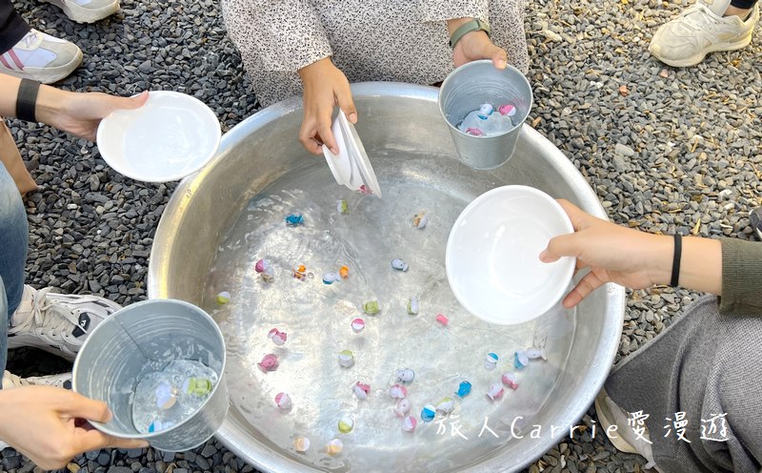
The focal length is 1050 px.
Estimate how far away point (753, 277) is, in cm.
97.5
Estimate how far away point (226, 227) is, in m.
1.369
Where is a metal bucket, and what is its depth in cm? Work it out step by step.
Position in the image: (152, 345)
Endpoints: (90, 336), (229, 404)
Size in pixels = √((229 - 90)² + (404 - 336)²) = 155 px
Physical size ≈ 15.2 cm
Depth = focal length × physical size / size in pixels = 1050 × 15.2 / 155 = 103.0 cm
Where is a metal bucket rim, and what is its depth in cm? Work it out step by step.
Position in the image: (203, 403)
Endpoints: (96, 426), (205, 312)
Size in pixels = √((205 - 96)² + (426 - 312)²) = 158 px
Physical size ≈ 15.0 cm
Depth = focal length × physical size / size in pixels = 1050 × 15.0 / 158 = 99.7 cm
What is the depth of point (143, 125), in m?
1.187
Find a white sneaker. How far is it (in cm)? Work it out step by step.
Position in the image: (56, 320)
Endpoints: (8, 329), (120, 308)
Size in pixels = √((120 - 8)² + (329 - 308)²) = 114 px
Physical size ≈ 13.5 cm
Depth = focal length × physical size / size in pixels = 1050 × 13.5 / 114 = 124.3 cm
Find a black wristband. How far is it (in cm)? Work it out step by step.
Position in the image: (676, 259)
Endpoints: (674, 286), (679, 234)
Size in pixels = √((679 - 674)² + (286 - 234)²) = 52 px
Physical size ≈ 5.0 cm
Depth = focal length × physical size / size in pixels = 1050 × 5.0 / 52 = 101.0 cm
